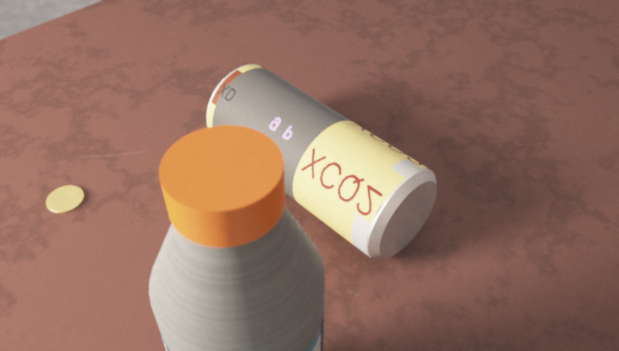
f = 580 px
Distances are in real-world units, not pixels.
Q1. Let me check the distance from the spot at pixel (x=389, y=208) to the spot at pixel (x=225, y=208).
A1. around 149 millimetres

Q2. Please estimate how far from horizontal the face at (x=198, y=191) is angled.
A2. around 0°

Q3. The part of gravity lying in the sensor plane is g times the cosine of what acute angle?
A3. around 45°

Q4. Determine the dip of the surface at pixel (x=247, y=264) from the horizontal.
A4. around 66°

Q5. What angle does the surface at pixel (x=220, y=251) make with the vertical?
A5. around 23°

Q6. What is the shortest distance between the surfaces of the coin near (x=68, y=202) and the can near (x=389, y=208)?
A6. around 80 millimetres

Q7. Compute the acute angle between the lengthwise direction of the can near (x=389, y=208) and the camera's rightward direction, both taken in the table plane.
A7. around 45°

